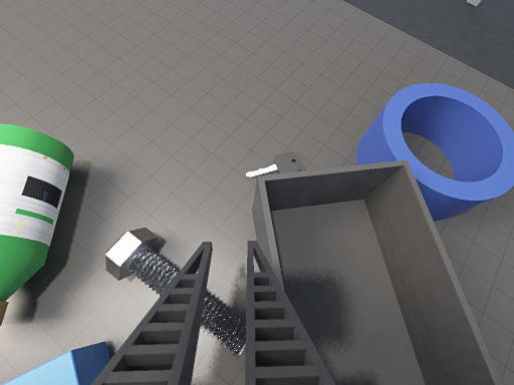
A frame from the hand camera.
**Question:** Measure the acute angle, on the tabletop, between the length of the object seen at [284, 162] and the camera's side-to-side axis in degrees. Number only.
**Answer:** 19

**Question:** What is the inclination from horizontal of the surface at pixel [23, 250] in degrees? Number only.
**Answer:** 69

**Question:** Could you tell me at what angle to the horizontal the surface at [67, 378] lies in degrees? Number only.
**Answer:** 0

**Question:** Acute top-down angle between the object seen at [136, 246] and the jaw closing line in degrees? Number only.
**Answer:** 37

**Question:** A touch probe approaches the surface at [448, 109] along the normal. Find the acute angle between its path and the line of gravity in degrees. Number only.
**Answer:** 90

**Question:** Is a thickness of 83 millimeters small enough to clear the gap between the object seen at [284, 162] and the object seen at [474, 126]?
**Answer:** No

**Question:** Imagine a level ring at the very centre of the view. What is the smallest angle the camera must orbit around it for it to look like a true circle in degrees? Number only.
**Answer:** 23

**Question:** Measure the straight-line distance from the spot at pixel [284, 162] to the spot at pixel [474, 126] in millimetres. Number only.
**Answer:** 156

